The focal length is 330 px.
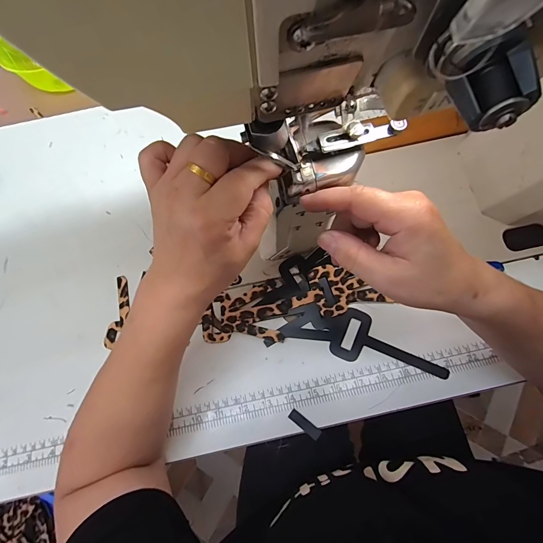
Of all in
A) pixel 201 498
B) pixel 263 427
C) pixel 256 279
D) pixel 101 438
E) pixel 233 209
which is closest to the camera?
pixel 233 209

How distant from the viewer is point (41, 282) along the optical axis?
1.394 feet

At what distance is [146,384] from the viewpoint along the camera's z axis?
0.808 feet

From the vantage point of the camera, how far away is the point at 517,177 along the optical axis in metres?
0.352

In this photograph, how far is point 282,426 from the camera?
338mm

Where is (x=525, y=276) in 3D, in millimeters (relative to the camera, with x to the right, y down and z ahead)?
(311, 6, 399)

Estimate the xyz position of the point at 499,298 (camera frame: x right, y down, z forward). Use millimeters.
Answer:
(154, 18, 220)

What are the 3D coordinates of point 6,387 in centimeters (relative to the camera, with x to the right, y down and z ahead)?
(-29.8, 13.1, 36.6)

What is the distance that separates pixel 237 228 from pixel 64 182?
406mm

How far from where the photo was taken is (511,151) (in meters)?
0.349

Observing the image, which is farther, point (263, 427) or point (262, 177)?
point (263, 427)

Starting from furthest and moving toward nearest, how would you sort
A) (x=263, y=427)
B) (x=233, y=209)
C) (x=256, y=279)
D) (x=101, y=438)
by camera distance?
(x=256, y=279), (x=263, y=427), (x=101, y=438), (x=233, y=209)

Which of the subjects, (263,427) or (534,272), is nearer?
(263,427)

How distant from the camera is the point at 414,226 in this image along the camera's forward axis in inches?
7.65

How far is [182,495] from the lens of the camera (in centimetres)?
97.7

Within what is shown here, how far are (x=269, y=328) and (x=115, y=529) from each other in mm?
214

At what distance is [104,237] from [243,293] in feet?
0.747

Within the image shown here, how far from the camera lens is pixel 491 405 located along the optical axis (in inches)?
42.27

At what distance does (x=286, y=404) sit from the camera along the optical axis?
1.140ft

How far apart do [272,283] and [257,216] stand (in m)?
0.169

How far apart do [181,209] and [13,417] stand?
1.118 ft

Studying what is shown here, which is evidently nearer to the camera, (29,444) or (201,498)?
(29,444)

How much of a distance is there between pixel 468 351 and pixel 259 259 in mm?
255
